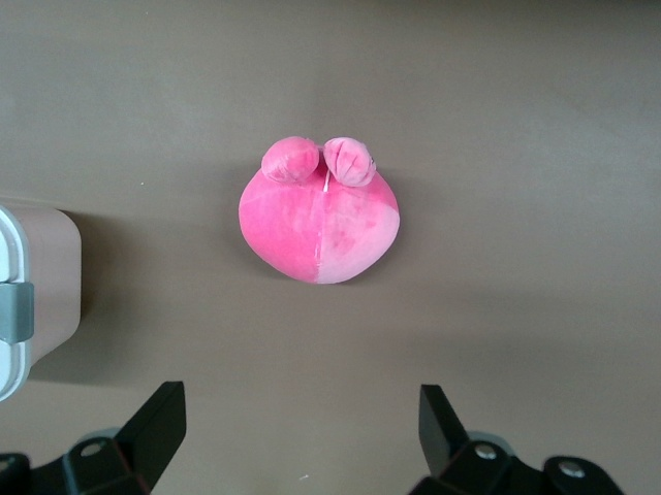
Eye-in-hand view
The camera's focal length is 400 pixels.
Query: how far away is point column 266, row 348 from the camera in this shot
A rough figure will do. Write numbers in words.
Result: Fifty-eight centimetres.
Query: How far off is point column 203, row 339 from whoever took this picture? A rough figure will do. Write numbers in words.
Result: Fifty-eight centimetres.
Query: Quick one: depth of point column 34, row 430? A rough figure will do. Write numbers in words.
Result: Sixty-one centimetres.
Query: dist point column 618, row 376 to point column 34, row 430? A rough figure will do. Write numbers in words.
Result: Eighty-eight centimetres.
